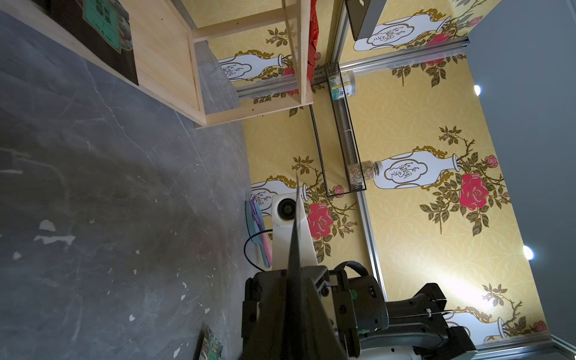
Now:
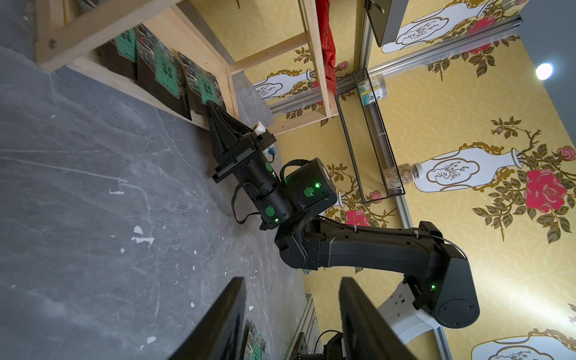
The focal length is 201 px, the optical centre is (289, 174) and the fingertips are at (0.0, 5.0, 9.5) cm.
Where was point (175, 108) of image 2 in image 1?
[114, 65]
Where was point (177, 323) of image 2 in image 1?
[108, 345]
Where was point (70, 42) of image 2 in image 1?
out of view
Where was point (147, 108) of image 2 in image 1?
[69, 58]
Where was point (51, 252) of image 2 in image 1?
out of view
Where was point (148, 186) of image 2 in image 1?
[67, 165]
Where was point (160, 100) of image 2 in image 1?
[91, 48]
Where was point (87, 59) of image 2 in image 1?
out of view
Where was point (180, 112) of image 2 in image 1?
[122, 72]
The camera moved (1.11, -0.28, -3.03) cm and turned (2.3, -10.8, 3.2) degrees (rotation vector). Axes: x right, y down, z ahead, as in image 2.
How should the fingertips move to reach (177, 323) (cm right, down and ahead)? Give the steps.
In image 1: (108, 345)
Lens distortion: small
Corrected for the turn = (108, 345) rotated by (-2.3, 10.8, -3.2) degrees = (171, 344)
Shift in y = 344 - 323 = 21 px
Pixels from centre = 344 - 174 = 170 px
Depth = (focal length * move down - pixels from centre * move ahead) / shift = (201 * (-0.28) - 170 * (-3.03)) / 21 = (-56.28 - (-515.1)) / 21 = 458.82 / 21 = 21.8 cm
Right of the camera: about -12.1 cm
Down from the camera: about 15.1 cm
Offset = (right, down, depth) - fingertips = (-12.1, 15.1, 21.8) - (0.0, 5.0, 9.5) = (-12.1, 10.1, 12.3) cm
Between the fingers? no
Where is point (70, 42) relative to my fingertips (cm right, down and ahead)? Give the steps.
In image 1: out of view, so can't triangulate
Estimated depth: about 14.6 cm
Right of the camera: about -16.0 cm
Down from the camera: about -9.0 cm
Offset = (right, down, depth) - fingertips = (-16.0, -9.0, 14.6) - (0.0, 5.0, 9.5) = (-16.0, -14.0, 5.1) cm
Between the fingers? no
